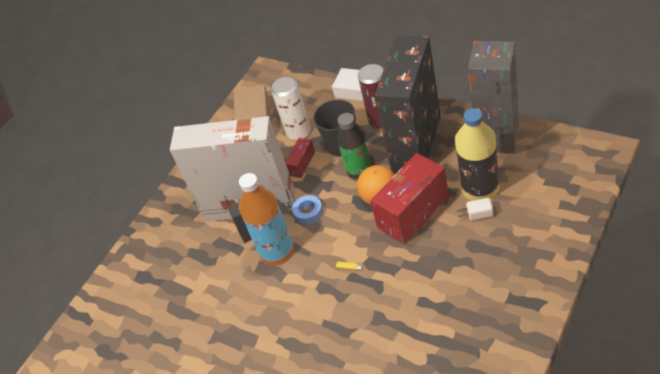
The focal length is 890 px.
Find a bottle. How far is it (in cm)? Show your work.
Pixel: (352, 146)
Edges: (340, 149), (365, 142)
Size in the image = sqrt((365 - 340)^2 + (149 - 142)^2) = 26 px
Physical size: about 4.8 cm
Depth = focal length * physical size / size in the image = 890 * 4.8 / 26 = 164.3 cm
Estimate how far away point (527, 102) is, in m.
2.67
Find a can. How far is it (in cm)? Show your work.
Pixel: (291, 107)
Edges: (279, 112), (302, 104)
Size in the image = sqrt((302 - 279)^2 + (112 - 104)^2) = 24 px
Physical size: about 4.9 cm
Depth = focal length * physical size / size in the image = 890 * 4.9 / 24 = 181.7 cm
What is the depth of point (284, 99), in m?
1.72
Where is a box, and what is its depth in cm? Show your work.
Pixel: (229, 159)
Edges: (182, 175), (285, 164)
Size in the image = sqrt((285 - 182)^2 + (175 - 164)^2) = 104 px
Physical size: about 18.8 cm
Depth = focal length * physical size / size in the image = 890 * 18.8 / 104 = 160.9 cm
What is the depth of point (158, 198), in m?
1.78
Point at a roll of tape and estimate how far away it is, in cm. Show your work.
Pixel: (305, 203)
Edges: (293, 214), (320, 205)
Size in the image = sqrt((320 - 293)^2 + (214 - 205)^2) = 28 px
Physical size: about 5.4 cm
Depth = focal length * physical size / size in the image = 890 * 5.4 / 28 = 171.6 cm
